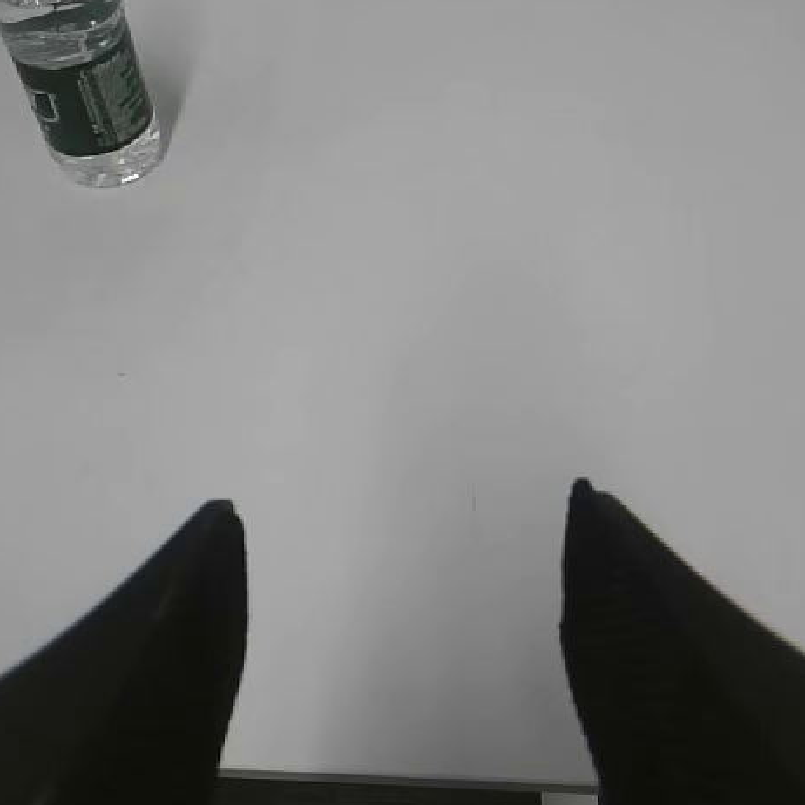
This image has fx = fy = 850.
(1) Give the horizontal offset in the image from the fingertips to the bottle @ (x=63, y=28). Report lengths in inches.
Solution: left 5.8 in
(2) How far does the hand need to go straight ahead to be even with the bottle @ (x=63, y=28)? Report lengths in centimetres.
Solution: 32.2 cm
